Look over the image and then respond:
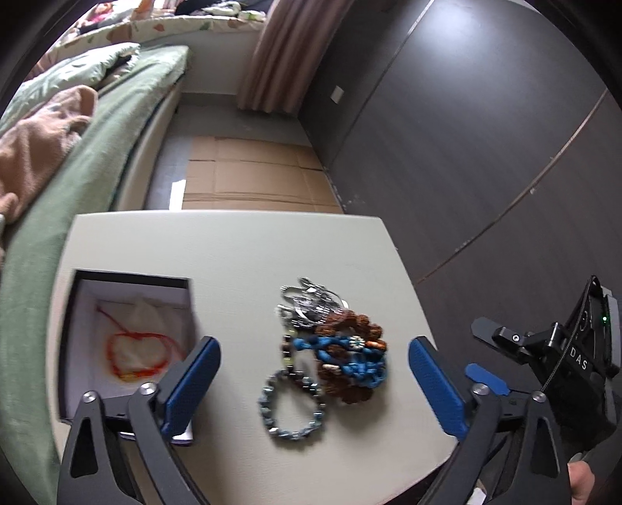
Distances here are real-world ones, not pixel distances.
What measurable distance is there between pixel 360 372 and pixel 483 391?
14.1 centimetres

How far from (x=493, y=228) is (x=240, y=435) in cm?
64.2

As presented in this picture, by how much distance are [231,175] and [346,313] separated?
36.26 inches

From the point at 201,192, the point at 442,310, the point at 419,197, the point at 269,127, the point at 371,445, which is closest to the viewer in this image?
the point at 371,445

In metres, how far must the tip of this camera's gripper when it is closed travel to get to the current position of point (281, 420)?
0.109

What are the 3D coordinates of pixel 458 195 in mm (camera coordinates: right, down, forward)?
(401, -205, 551)

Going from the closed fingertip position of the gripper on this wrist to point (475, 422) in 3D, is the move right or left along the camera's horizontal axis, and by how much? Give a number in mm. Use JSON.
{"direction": "right", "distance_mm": 51}

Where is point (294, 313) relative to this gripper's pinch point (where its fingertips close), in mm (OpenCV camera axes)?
(-18, 8, 100)

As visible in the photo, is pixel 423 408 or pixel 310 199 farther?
pixel 310 199

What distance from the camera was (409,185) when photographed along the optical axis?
0.707 meters

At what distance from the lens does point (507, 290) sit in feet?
1.430

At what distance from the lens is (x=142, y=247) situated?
0.667 ft

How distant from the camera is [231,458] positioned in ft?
0.465

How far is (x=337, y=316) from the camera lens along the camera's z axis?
22.8cm

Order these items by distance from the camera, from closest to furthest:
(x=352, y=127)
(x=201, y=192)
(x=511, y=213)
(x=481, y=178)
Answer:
(x=511, y=213) < (x=481, y=178) < (x=201, y=192) < (x=352, y=127)

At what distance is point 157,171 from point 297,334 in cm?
100.3

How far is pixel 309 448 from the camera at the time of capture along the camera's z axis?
16.8 cm

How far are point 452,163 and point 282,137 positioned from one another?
101.8 centimetres

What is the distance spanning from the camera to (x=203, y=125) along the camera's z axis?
1068 mm

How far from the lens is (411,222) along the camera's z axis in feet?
2.358

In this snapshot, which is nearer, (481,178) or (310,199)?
(481,178)

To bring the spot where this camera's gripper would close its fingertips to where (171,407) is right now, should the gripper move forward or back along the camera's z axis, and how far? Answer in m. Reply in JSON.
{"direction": "back", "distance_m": 0.070}

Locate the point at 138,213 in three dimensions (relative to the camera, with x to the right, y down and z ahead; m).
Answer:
(-0.203, -0.066, 0.218)

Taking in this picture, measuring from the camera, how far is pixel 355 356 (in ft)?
0.687

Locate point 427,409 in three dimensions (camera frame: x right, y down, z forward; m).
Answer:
(0.134, 0.163, 0.223)

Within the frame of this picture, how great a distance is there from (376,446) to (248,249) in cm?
24.9

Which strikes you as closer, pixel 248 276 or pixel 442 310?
pixel 248 276
